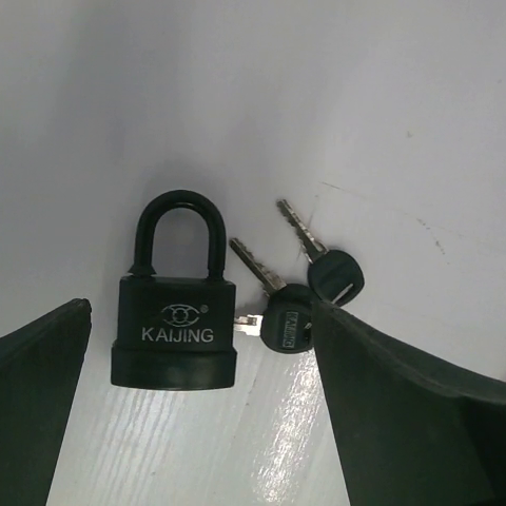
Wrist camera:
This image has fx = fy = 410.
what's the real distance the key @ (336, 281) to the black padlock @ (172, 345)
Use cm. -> around 8.8 cm
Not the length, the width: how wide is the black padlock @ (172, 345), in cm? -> around 5.1 cm
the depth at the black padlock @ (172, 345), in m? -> around 0.177 m
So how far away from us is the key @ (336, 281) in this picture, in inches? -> around 8.1 in
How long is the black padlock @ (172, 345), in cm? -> around 8.7 cm
